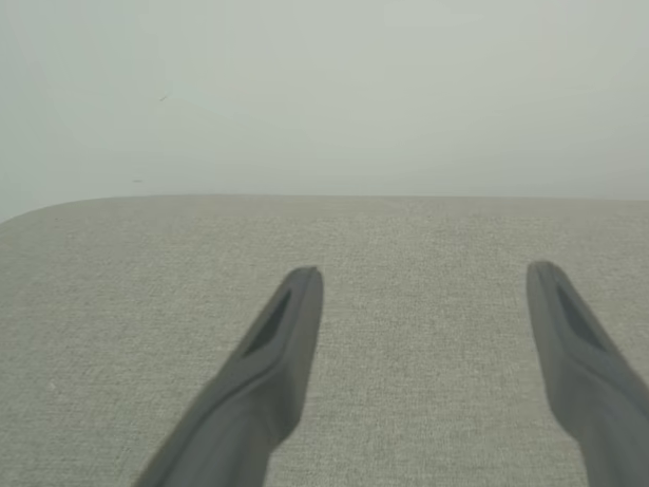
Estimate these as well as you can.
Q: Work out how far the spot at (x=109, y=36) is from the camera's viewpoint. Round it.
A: 26 in
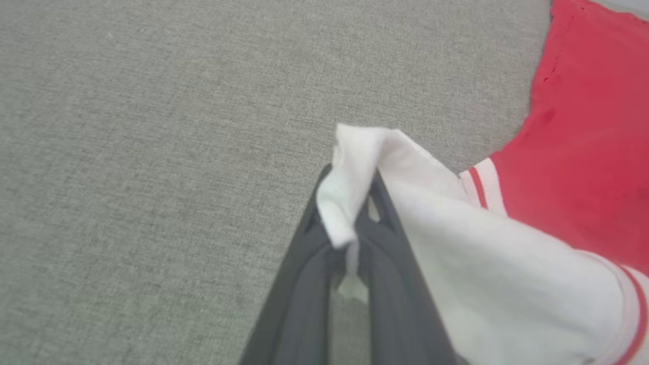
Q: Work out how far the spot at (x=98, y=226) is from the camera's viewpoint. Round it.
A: 7 in
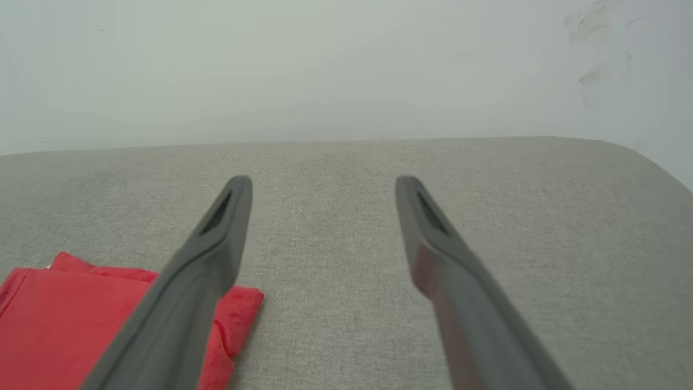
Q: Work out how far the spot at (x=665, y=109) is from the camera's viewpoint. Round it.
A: 25 in
